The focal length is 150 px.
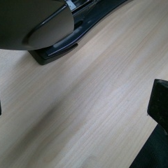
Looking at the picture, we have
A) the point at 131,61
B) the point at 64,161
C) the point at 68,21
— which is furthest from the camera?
the point at 131,61

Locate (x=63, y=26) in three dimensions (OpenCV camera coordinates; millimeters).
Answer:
(-15, -43, 113)

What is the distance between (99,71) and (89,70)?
1.2 cm

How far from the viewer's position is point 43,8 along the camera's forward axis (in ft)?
0.25

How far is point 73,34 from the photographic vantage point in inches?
6.81

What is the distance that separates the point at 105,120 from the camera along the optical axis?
17.3cm

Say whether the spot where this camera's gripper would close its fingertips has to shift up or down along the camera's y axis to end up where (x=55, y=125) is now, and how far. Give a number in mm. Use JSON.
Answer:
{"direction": "down", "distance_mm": 41}

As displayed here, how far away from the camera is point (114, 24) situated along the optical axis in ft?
0.69

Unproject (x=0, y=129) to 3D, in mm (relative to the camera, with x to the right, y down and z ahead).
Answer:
(-79, 43, 135)

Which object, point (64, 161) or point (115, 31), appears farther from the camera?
point (115, 31)

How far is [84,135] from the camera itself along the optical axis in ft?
0.53

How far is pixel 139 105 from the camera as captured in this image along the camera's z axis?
192mm

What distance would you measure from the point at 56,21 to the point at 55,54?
68mm

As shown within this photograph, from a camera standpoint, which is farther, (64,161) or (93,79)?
(93,79)

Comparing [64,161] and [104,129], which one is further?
[104,129]

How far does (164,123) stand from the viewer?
0.291ft

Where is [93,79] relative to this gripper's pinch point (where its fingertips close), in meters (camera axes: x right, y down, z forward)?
(0.016, -0.007, 0.068)

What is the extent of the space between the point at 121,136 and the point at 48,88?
0.316 feet

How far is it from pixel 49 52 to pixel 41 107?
59mm

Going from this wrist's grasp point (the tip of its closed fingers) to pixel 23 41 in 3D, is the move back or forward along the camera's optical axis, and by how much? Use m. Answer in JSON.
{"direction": "back", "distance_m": 0.024}

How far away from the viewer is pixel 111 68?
0.628 ft

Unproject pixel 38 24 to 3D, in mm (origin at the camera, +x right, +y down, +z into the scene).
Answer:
(-26, -34, 84)

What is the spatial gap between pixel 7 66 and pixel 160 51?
7.90 inches

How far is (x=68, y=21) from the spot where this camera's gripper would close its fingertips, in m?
0.05

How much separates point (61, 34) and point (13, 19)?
65mm

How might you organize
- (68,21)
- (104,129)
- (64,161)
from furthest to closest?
(104,129) > (64,161) > (68,21)

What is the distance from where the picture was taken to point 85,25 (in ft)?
0.59
